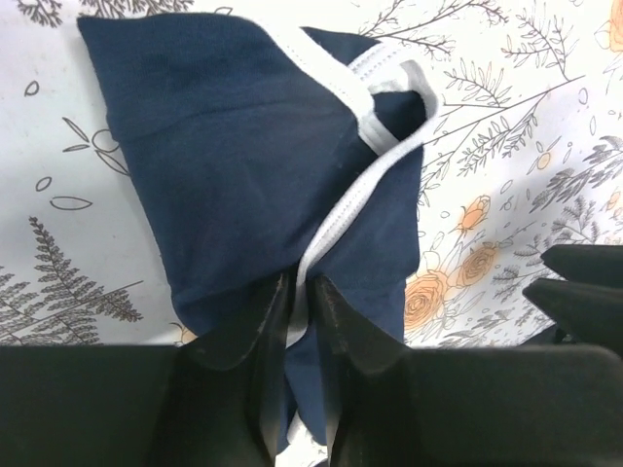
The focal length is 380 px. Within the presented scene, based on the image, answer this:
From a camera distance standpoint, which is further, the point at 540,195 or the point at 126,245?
the point at 540,195

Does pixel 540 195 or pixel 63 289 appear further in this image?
pixel 540 195

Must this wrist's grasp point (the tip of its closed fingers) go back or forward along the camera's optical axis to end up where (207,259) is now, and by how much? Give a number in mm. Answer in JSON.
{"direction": "back", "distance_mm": 30}

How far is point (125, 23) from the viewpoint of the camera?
0.090 m

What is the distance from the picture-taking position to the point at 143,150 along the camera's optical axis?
102mm

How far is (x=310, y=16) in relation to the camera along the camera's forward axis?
0.110m

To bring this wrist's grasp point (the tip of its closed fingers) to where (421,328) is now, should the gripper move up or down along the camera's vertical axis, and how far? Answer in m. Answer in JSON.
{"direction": "down", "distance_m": 0.035}

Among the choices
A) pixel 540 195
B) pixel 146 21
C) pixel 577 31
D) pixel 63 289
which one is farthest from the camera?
pixel 540 195

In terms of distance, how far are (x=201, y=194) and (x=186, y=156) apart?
0.038ft

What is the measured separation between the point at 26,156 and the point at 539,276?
285 millimetres

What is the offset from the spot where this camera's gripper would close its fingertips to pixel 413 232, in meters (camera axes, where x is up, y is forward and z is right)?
(0.020, 0.001, 0.044)

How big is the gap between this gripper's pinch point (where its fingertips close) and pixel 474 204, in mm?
99

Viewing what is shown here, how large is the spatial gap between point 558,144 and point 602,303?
0.277 feet

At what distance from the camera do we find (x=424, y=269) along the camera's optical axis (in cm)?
19.4

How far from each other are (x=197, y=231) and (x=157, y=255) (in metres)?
0.022

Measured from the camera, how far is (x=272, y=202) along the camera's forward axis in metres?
0.121

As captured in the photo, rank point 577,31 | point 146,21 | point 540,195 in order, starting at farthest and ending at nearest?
point 540,195, point 577,31, point 146,21

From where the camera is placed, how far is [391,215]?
0.468 ft

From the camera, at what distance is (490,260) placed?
0.218 metres

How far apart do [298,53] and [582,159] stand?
0.185 m

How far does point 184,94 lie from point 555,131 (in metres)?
0.178

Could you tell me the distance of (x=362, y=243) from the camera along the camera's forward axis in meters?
0.141

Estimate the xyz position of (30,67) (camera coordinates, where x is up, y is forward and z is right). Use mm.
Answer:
(40, 88, -64)

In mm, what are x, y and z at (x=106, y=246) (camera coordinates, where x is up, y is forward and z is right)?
(-3, 117, -61)

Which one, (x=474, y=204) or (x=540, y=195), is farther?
(x=540, y=195)

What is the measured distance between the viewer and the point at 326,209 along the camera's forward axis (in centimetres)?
13.3

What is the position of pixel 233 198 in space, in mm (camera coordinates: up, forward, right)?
(11, 114, -21)
